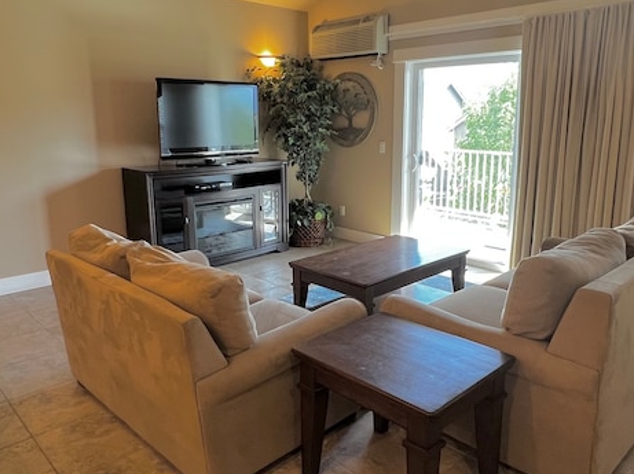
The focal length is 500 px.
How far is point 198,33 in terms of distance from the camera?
479cm

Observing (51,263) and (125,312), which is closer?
(125,312)

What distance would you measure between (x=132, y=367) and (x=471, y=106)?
3814mm

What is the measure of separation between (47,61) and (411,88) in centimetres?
322

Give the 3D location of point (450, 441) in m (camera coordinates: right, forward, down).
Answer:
(0.57, 2.13, 0.87)

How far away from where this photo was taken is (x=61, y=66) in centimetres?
405

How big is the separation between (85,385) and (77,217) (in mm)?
2192

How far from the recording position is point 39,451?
217 cm

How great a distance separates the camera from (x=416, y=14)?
15.0 ft

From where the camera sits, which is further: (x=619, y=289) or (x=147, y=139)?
(x=147, y=139)

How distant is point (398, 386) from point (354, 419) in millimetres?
866

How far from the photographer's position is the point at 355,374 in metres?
1.61

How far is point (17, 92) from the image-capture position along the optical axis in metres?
3.87

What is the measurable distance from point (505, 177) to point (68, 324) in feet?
12.3

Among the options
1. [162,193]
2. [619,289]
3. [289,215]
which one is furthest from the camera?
[289,215]

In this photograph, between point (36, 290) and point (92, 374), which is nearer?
point (92, 374)

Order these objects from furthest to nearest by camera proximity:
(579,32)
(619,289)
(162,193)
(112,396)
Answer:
(162,193) → (579,32) → (112,396) → (619,289)

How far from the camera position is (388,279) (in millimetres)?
2903

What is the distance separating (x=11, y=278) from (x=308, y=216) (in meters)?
2.76

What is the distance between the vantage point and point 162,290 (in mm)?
1836

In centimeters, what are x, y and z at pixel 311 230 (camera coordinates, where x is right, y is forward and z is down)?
(-5, 540, -8)

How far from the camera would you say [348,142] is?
5523 millimetres

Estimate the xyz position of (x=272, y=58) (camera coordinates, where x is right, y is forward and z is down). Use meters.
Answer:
(-0.47, 5.32, -1.93)
